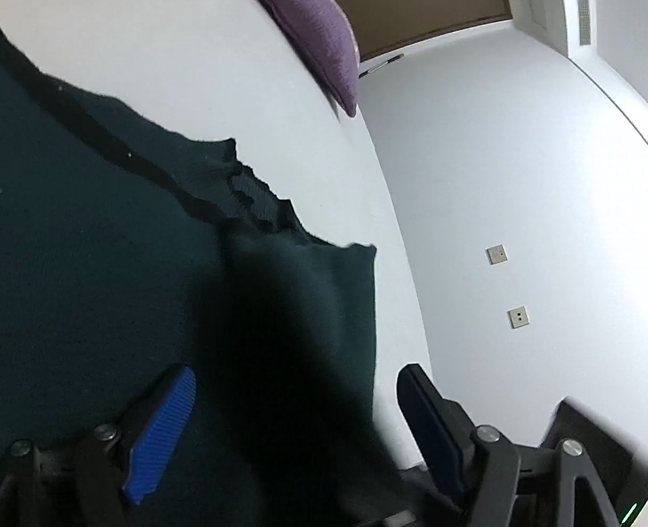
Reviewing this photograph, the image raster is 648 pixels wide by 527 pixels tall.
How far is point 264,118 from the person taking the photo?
335 millimetres

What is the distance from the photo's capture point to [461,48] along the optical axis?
7.399 feet

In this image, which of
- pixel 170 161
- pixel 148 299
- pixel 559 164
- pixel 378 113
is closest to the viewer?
pixel 148 299

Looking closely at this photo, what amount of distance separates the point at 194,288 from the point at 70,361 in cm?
7.5

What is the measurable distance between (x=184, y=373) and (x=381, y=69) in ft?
10.14

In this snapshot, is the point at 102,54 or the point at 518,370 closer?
the point at 102,54

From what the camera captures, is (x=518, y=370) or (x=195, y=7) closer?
(x=195, y=7)

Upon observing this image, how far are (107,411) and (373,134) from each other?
8.000ft

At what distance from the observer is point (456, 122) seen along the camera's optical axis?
6.514 feet

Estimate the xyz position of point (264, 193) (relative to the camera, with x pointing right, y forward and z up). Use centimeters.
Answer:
(-4.8, 26.1, 5.8)

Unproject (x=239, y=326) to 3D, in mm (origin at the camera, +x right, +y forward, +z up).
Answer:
(-43, 163, -33)

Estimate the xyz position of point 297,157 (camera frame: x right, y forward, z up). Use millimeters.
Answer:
(-31, 391, 131)

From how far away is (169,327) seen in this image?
13.1cm

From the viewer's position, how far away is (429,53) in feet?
7.82

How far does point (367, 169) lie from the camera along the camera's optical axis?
2.738 feet

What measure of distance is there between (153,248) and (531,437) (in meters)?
1.70

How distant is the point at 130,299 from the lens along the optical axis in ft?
0.38

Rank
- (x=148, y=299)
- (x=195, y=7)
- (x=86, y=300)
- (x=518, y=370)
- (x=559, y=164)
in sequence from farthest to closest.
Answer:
1. (x=559, y=164)
2. (x=518, y=370)
3. (x=195, y=7)
4. (x=148, y=299)
5. (x=86, y=300)

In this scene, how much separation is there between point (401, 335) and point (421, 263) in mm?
1218

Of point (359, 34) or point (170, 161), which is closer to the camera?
point (170, 161)

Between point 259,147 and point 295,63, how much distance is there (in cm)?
40.8

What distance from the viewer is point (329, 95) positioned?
0.78 m

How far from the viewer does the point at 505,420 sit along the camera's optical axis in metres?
1.25
